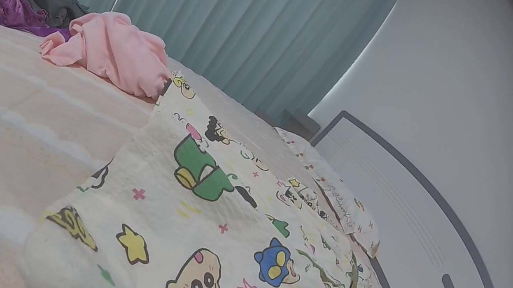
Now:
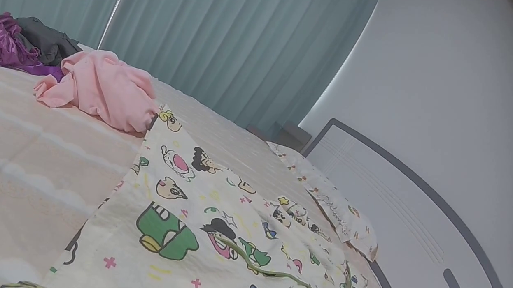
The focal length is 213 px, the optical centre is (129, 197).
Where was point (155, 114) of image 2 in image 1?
[168, 80]
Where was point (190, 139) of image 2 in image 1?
[204, 107]
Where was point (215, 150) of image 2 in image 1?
[227, 126]
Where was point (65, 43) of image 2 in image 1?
[74, 7]
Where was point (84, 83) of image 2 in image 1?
[93, 43]
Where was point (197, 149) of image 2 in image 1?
[212, 118]
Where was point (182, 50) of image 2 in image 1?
[193, 28]
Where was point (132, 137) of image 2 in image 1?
[142, 102]
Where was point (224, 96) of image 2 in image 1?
[233, 79]
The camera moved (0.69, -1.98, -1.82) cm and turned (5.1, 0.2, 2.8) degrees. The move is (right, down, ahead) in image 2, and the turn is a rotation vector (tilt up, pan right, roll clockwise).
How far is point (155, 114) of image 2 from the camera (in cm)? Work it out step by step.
Same point in image 1: (168, 80)
Lens distortion: too large to triangulate
Depth: about 31.9 cm
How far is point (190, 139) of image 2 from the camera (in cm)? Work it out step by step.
Same point in image 1: (204, 107)
Lens distortion: too large to triangulate
Depth: about 32.6 cm
